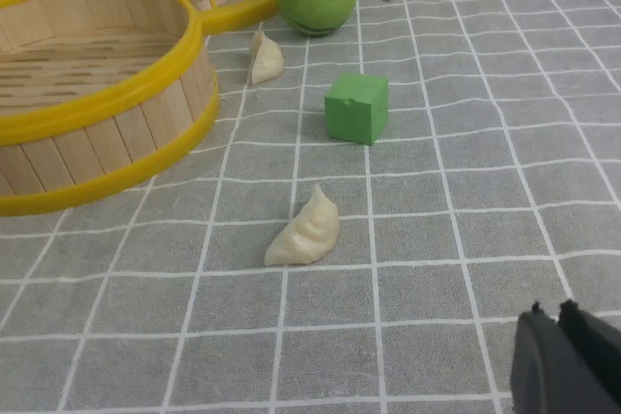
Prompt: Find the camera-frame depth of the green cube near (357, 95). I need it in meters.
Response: Roughly 0.360 m.

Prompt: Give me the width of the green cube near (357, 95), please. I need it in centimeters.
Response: Roughly 4.5 cm.

